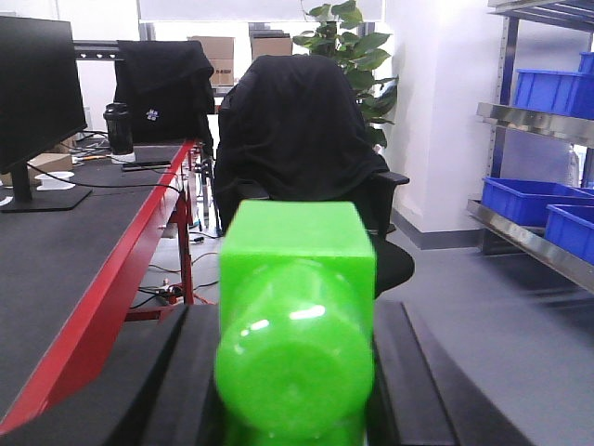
What is the direct line distance between the bright green block located at <295, 316> and pixel <46, 177>? (in m)
=> 1.51 meters
What is the direct line distance between pixel <427, 289> and pixel <58, 37>? (in m)
=> 1.82 meters
What is the direct line distance between pixel <263, 258> and pixel <333, 16>? (in m)
=> 2.94 meters
What is the direct line distance between pixel <277, 367> and pixel <521, 294>? (in m)
=> 2.38 meters
How much distance separates the camera from pixel <46, 177>? (in m)
=> 1.40 meters
So how far away from us is pixel <521, 294> in this picture? (in m)
=> 2.15 meters
What depth would a depth sensor at the camera report for the bright green block located at <295, 316>? (in m)
=> 0.08 meters
